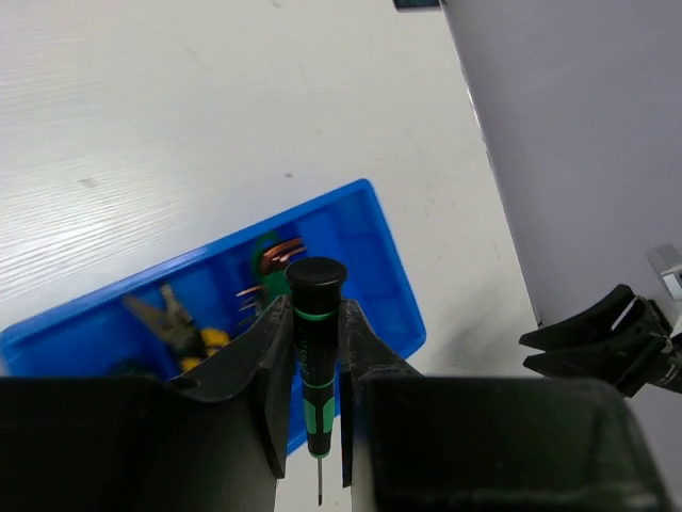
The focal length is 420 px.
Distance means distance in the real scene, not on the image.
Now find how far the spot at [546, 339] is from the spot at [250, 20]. approximately 48.7 centimeters
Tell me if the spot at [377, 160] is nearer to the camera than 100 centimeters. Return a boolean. true
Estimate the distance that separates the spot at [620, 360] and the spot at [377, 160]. approximately 35.5 centimeters
